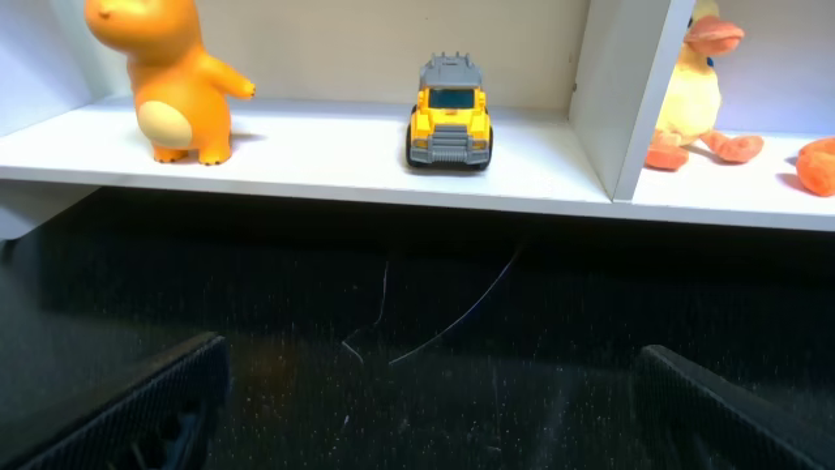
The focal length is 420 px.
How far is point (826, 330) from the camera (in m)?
0.31
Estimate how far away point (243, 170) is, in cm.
32.4
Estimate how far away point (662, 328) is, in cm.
31.0
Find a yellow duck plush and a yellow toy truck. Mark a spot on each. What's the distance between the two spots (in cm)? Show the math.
Yellow duck plush: at (692, 105), depth ~ 32.1 cm
Yellow toy truck: at (450, 129), depth ~ 29.0 cm
Offset across the image ~ 19.0 cm
Depth offset = 32.1 - 29.0 = 3.1 cm
Straight-line distance = sqrt(offset across the image**2 + depth offset**2) = sqrt(19.0**2 + 3.1**2) = 19.3 cm
